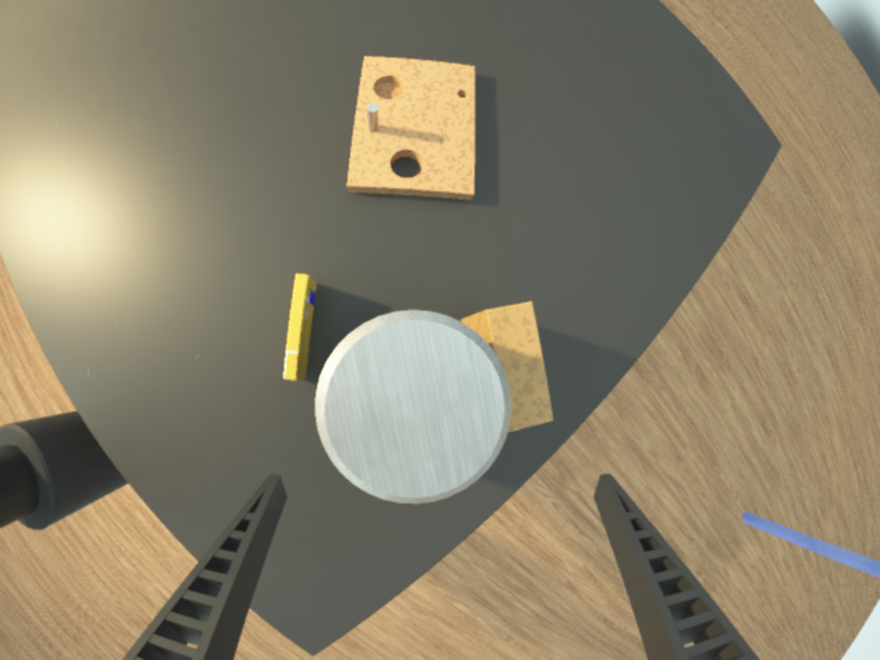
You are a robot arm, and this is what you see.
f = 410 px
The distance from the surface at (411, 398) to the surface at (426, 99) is 21.5 cm.
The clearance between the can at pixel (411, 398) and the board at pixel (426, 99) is 8.7 cm.
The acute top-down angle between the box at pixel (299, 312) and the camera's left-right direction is 84°.
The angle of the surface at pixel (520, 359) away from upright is 90°.
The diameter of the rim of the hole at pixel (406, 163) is 2.2 cm.
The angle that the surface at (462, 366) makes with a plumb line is 90°.
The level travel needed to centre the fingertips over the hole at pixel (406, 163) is 16.3 cm.
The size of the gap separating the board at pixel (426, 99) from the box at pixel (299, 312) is 6.4 cm.
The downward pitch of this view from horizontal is 82°.
